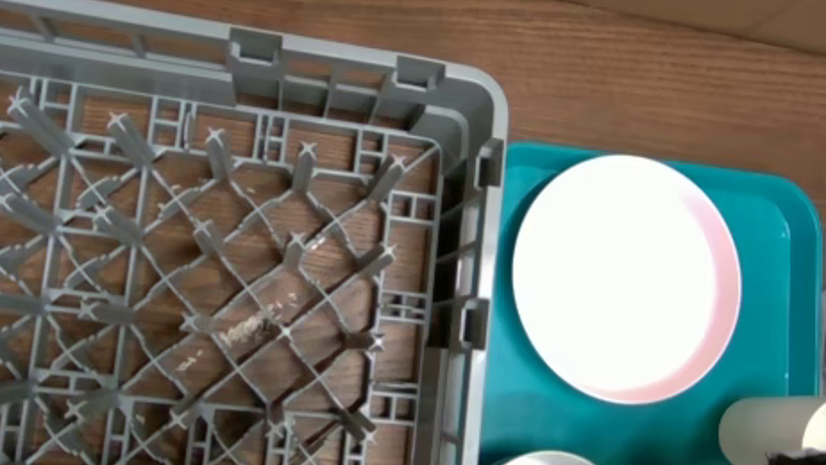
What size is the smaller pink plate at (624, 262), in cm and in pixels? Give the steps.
True size ≈ 18.5 cm
Edges: (627, 156), (627, 403)
Size in the image = 403 - 156 = 247 px
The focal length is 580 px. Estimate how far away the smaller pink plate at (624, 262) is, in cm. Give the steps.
Distance = focal length × true size / size in the image = 580 × 18.5 / 247 = 43.4 cm
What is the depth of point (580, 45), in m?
0.468
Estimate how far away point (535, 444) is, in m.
0.433
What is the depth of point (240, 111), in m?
0.399
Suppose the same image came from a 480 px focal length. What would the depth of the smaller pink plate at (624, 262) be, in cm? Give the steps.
Distance = focal length × true size / size in the image = 480 × 18.5 / 247 = 36.0 cm
